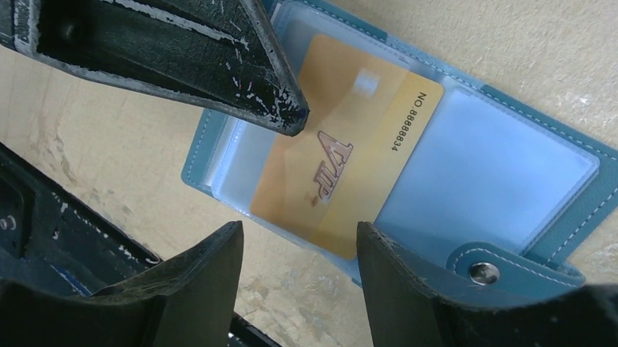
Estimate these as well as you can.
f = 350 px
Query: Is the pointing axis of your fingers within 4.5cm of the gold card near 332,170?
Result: yes
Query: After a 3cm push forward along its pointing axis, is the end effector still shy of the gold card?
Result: no
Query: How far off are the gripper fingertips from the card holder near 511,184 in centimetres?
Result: roughly 8.4cm
